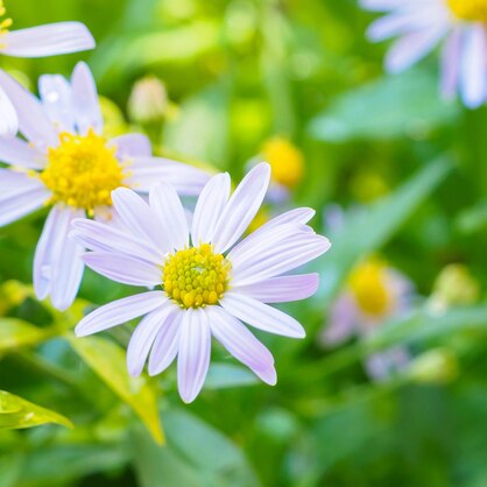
**what depth is the yellow pollen disc at pixel x=83, y=171 at
I need it in centimeters. Return JSON.**
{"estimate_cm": 20.0}

**Could you check which is nearer to the camera, the green leaf at pixel x=386, y=110 or the sunlit leaf at pixel x=120, y=379? Return JSON.**
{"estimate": "sunlit leaf"}

**the depth at the spot at x=30, y=119? I need it in centimeters. Return JSON.**
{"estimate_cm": 19.7}

**For this image, determine the depth of the white daisy flower at pixel x=200, y=276. I need it in centimeters. Return JSON.**
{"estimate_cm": 18.8}

